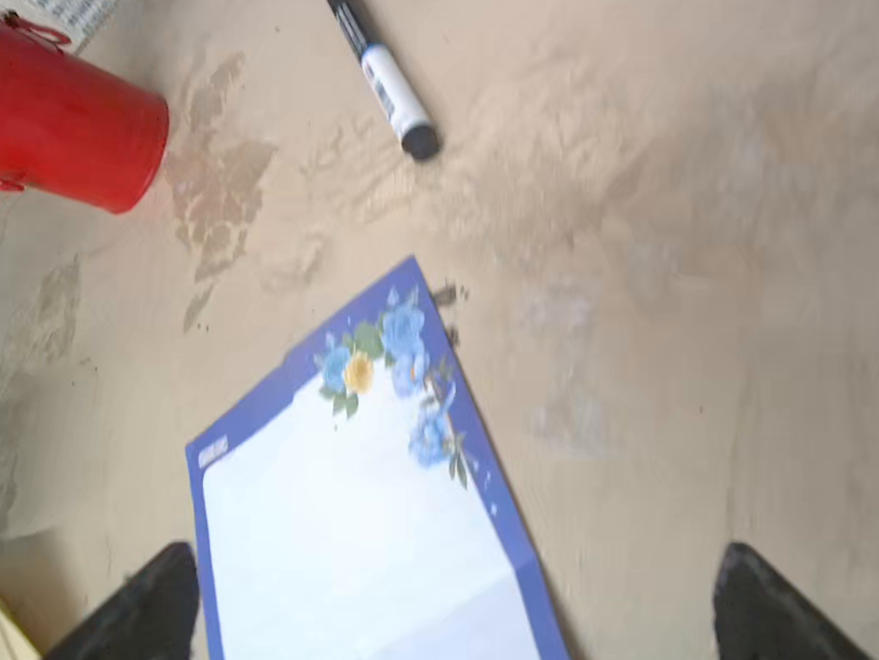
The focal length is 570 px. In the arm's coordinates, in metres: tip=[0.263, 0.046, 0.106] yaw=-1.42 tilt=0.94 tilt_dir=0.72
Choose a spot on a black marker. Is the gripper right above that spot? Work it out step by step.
Black marker: at (408, 119)
Going straight down, the gripper lands at: (662, 518)
Error right in the picture ≈ -0.095 m
Error up in the picture ≈ 0.152 m
Picture right, in the arm's axes = (cos(yaw), sin(yaw)) = (cos(-1.42), sin(-1.42)) = (0.150, -0.989)
Picture up, in the arm's axes = (-sin(yaw), cos(yaw)) = (0.989, 0.150)
Move = error right * picture right + error up * picture up = -0.095 * (0.150, -0.989) + 0.152 * (0.989, 0.150) = (0.136, 0.117) m
Target = tip + move = (0.263, 0.046) + (0.136, 0.117) = (0.399, 0.163) m
Length of the move = sqrt(0.136^2 + 0.117^2) = 0.179 m
Lined up (within 0.02 m)? 0.179 >= 0.02, so no
